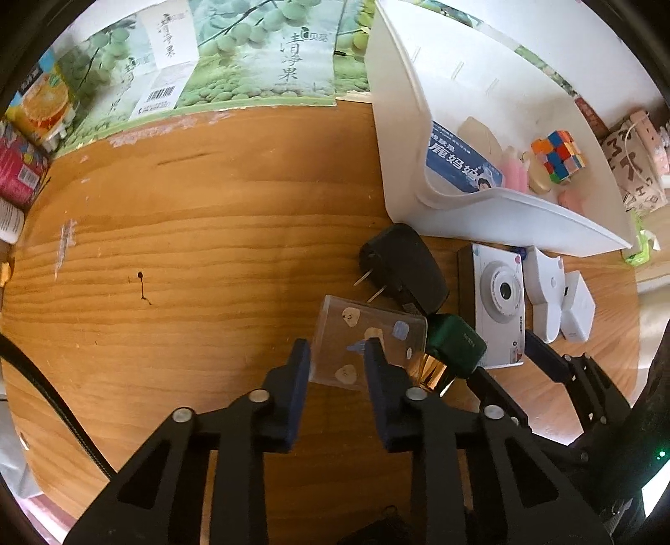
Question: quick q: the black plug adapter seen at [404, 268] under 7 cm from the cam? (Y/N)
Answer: N

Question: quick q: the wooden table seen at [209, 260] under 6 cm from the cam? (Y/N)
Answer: N

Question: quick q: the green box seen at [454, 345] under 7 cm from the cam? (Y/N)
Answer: N

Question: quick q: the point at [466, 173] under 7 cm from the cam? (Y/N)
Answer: N

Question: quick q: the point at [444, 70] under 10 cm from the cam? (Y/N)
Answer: N

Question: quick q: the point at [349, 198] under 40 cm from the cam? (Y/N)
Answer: Y

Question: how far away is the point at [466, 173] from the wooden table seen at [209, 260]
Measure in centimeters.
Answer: 18.4

